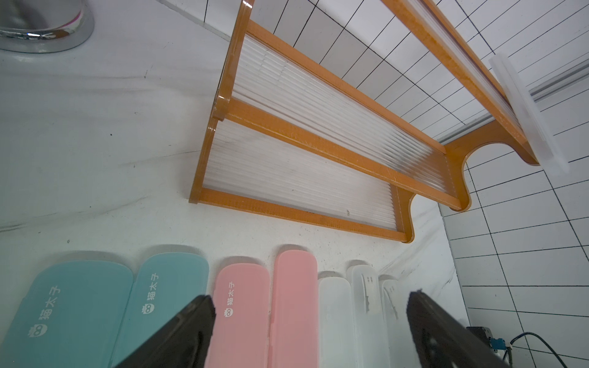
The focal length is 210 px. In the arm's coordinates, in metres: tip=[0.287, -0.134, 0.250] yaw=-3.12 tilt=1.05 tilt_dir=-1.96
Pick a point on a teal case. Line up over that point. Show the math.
Teal case: at (66, 322)
Where the gripper would land: (201, 295)
Offset right in the picture ≈ -0.114 m
Offset up in the picture ≈ -0.020 m
Picture right, in the arm's axes = (cos(yaw), sin(yaw)) = (cos(-3.12), sin(-3.12)) = (-1.000, -0.022)
Picture up, in the arm's axes = (-sin(yaw), cos(yaw)) = (0.022, -1.000)
Move = offset right · picture right + offset up · picture up = -0.114 · (-1.000, -0.022) + (-0.020) · (0.022, -1.000) = (0.114, 0.023) m
New position = tip + move = (0.287, -0.134) + (0.114, 0.023) = (0.401, -0.111) m
Distance to move = √(0.114² + 0.023²) = 0.116 m
Lined up to begin with (within 0.02 m)? 0.116 ≥ 0.02, so no
